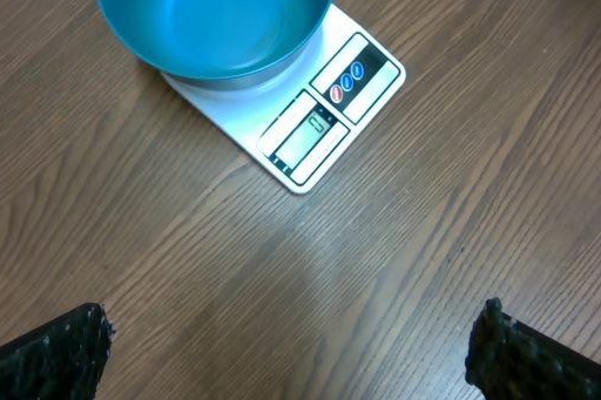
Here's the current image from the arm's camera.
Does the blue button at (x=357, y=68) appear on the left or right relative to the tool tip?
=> right
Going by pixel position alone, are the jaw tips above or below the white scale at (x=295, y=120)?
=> below
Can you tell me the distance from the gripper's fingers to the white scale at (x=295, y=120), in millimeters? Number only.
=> 254
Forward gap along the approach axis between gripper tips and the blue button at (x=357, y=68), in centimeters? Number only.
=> 28.3
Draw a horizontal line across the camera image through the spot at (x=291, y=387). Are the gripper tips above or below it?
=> above
